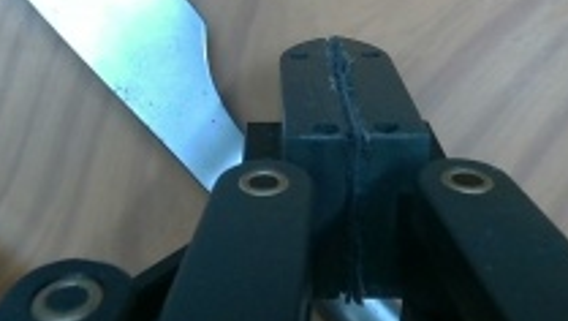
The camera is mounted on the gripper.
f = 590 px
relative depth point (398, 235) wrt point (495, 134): -3.2 cm.
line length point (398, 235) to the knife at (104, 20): 6.7 cm.
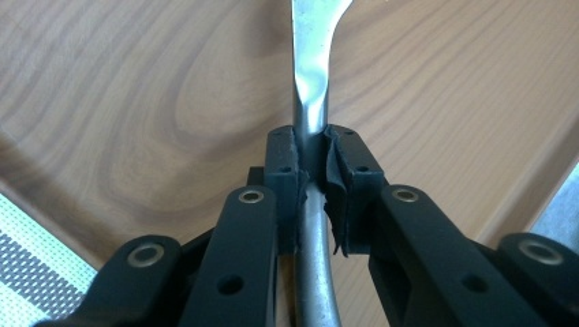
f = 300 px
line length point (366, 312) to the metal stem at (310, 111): 9.6 cm.
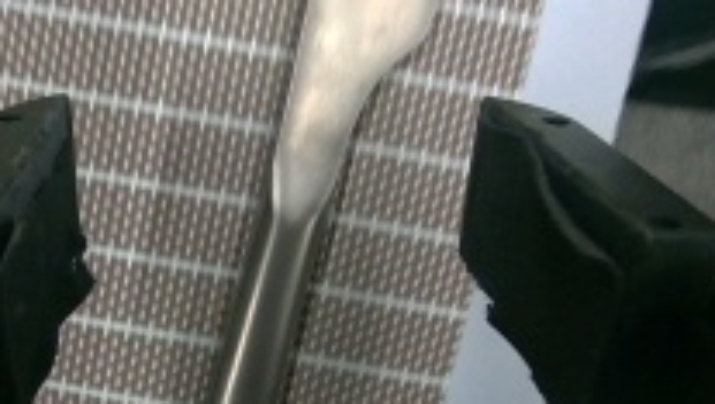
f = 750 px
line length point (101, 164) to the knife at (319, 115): 3.9 cm.
